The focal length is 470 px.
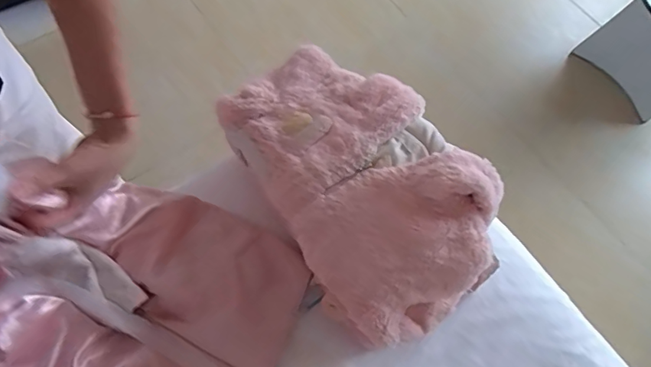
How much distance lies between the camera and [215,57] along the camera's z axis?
4.797 ft

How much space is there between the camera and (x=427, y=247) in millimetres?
571

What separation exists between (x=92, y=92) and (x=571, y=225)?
137.3 cm

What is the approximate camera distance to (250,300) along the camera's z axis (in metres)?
0.688

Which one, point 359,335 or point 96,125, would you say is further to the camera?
point 359,335

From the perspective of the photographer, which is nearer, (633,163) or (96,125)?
(96,125)

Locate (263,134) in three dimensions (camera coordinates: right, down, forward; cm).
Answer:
(-8.4, -6.7, 63.1)

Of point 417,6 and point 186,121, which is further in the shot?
point 417,6

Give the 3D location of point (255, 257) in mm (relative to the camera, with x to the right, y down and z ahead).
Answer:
(-107, 114, 715)

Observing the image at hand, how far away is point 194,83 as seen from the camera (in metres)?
1.423

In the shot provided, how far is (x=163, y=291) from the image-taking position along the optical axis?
630 mm

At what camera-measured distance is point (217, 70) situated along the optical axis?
145.0 centimetres

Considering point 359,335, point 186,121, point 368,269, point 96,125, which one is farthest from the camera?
point 186,121

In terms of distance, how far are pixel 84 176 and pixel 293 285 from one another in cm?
34.5

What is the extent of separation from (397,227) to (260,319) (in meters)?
0.257

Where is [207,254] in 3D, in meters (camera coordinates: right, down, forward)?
(-0.177, 0.106, 0.697)

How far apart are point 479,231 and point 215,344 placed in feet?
1.265

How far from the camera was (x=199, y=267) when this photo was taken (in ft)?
2.246

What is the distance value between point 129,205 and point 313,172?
0.828 ft

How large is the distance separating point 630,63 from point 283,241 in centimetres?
136.1

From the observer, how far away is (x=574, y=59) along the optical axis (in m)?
1.585

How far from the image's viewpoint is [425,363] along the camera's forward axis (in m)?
0.687

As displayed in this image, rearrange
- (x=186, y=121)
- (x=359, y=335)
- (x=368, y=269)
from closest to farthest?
(x=368, y=269), (x=359, y=335), (x=186, y=121)
